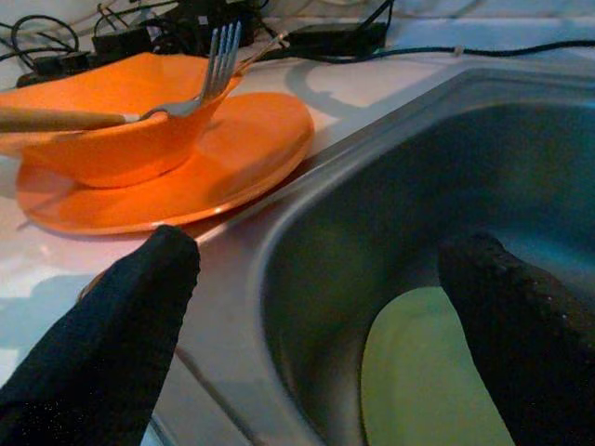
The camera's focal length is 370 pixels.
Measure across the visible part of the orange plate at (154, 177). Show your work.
True size: about 20.9 cm
Edges: (29, 217), (313, 128)
Size in the image = sqrt((313 - 29)^2 + (217 - 128)^2) = 298 px
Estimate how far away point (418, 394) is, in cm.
28.7
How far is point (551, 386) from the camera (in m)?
0.064
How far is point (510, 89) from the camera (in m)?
0.353
